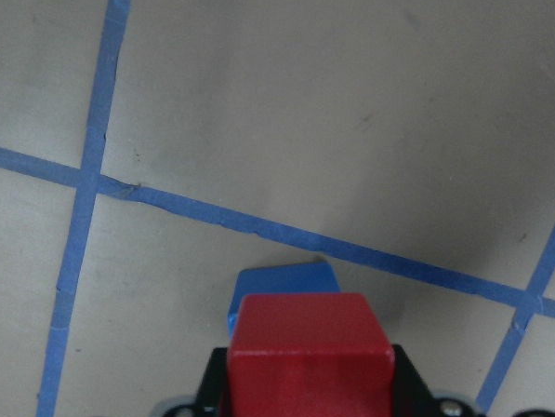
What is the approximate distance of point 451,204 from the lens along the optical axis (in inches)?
8.55

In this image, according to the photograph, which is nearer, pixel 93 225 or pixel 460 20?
pixel 460 20

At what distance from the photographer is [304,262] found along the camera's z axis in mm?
224

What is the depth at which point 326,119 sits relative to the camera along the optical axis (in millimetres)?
208

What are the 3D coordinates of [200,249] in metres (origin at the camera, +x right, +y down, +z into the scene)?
(-0.040, 0.021, 0.222)

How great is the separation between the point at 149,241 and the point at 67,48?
9.9cm

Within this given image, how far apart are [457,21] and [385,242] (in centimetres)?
10.8

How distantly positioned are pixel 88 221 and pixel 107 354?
0.075m

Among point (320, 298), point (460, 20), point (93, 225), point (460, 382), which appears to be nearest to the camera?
point (320, 298)

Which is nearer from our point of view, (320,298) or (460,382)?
(320,298)

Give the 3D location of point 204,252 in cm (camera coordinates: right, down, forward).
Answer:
(-3.7, 2.3, 22.2)

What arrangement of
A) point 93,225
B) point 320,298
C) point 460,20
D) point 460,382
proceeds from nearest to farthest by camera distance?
point 320,298
point 460,20
point 93,225
point 460,382

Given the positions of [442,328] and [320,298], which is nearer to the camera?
[320,298]

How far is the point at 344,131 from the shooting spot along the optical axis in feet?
0.686

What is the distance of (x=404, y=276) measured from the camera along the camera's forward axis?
0.741 ft

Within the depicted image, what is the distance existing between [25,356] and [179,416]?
0.573ft

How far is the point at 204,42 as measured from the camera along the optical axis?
200 millimetres

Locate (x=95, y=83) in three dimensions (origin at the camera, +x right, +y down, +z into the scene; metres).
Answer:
(-0.086, -0.059, 0.204)

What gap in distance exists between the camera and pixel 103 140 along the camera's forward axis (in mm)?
210

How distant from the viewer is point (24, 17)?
19.7 centimetres

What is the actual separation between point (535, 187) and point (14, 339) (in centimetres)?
28.5

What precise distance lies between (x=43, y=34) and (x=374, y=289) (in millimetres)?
203

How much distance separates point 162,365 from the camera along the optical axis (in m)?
0.237
